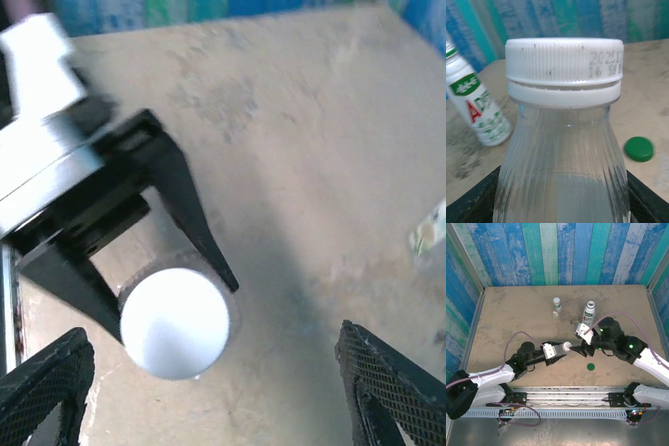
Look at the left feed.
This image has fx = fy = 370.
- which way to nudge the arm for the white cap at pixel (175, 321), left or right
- left
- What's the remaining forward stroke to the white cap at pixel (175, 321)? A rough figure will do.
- 3 cm
